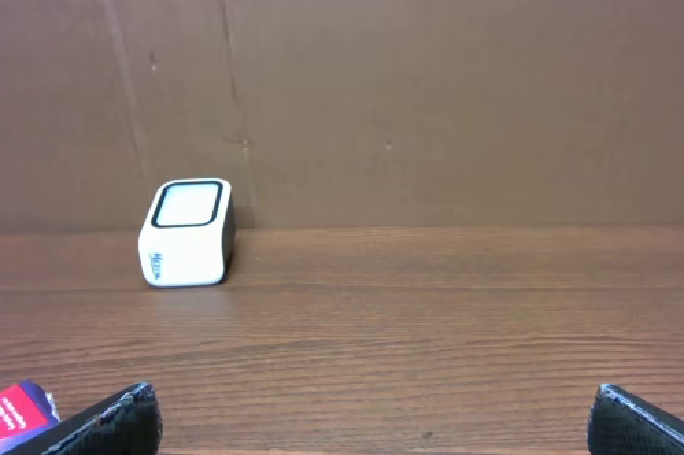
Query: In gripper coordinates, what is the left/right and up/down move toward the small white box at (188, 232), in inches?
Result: Left by 8.0in, then down by 4.6in
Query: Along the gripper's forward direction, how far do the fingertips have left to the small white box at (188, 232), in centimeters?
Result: 37.3cm
